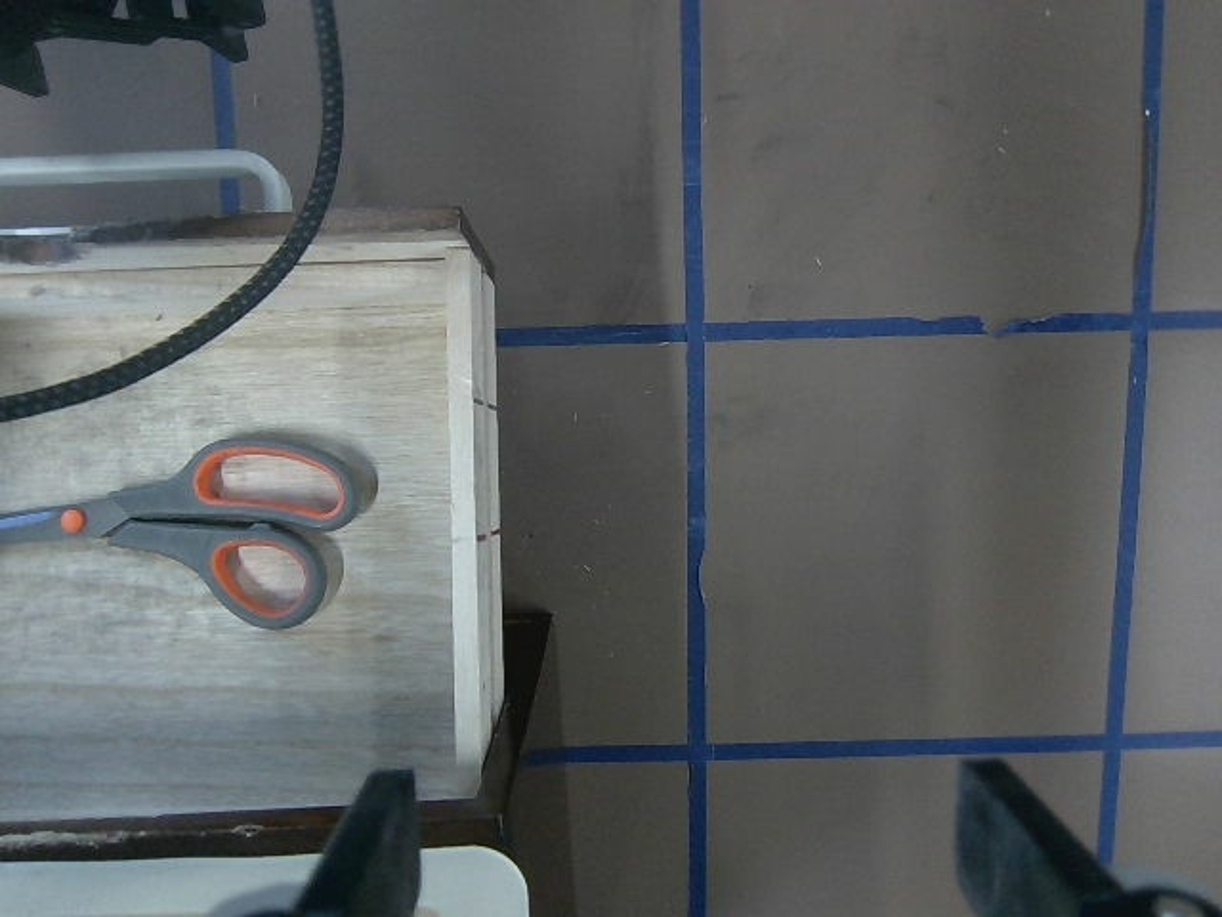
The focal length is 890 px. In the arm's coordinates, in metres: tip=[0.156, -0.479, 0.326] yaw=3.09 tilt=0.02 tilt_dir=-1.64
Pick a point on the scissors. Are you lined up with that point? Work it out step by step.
Scissors: at (222, 530)
Spot straight below the gripper: (642, 517)
Gap right in the picture ≈ -0.175 m
Gap up in the picture ≈ 0.018 m
Picture right, in the arm's axes = (cos(yaw), sin(yaw)) = (cos(3.09), sin(3.09)) = (-0.999, 0.052)
Picture up, in the arm's axes = (-sin(yaw), cos(yaw)) = (-0.052, -0.999)
Move = gap right × picture right + gap up × picture up = -0.175 × (-0.999, 0.052) + 0.018 × (-0.052, -0.999) = (0.174, -0.027) m
New position = tip + move = (0.156, -0.479) + (0.174, -0.027) = (0.330, -0.506) m
Length of the move = √(0.174² + (-0.027)²) = 0.176 m
Lined up (within 0.02 m)? 0.176 ≥ 0.02, so no
